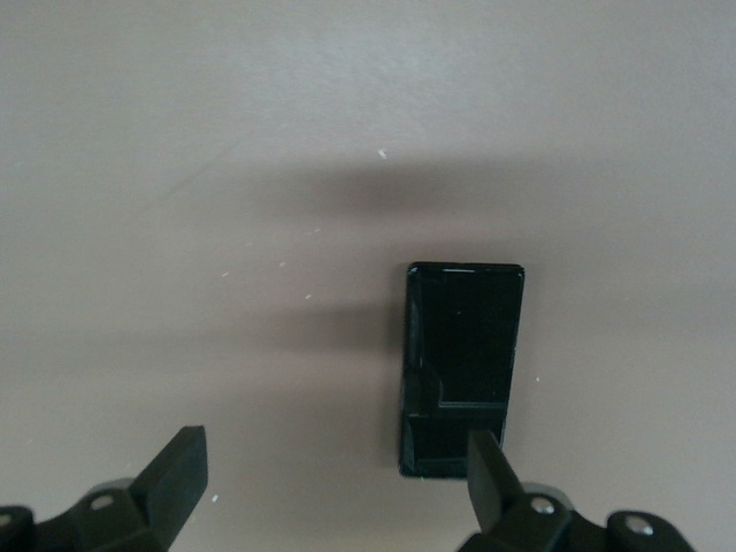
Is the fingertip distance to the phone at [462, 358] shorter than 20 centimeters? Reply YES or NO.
YES
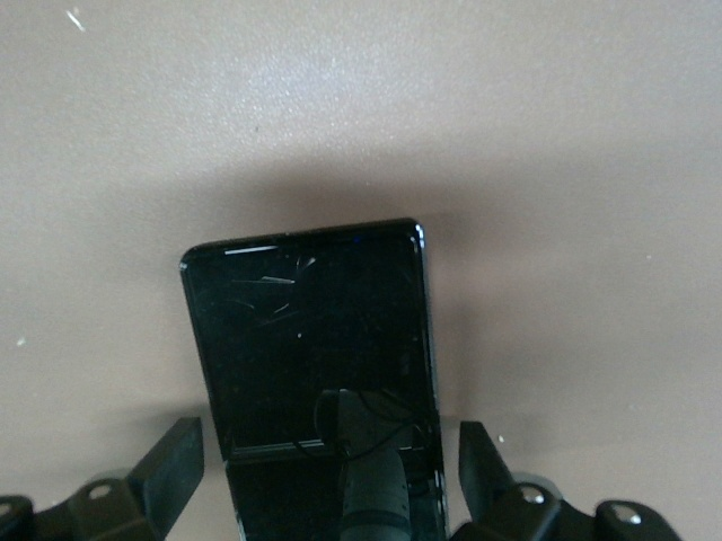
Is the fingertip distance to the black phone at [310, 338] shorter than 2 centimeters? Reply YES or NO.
NO
